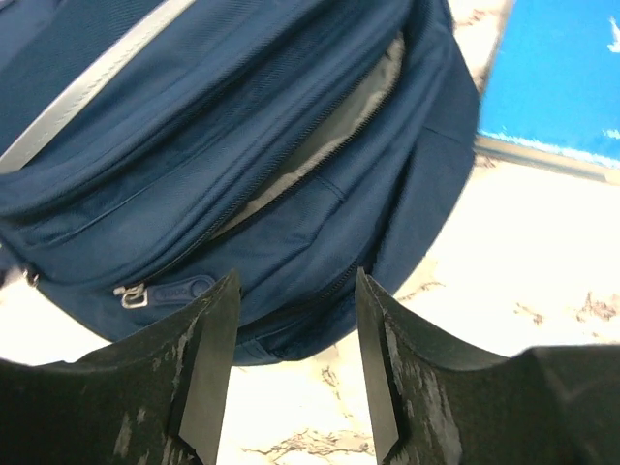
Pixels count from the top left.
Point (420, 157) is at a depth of 19.7 cm.
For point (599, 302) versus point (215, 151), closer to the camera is point (215, 151).
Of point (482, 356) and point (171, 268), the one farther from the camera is point (171, 268).
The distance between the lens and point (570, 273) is 23.5 cm.
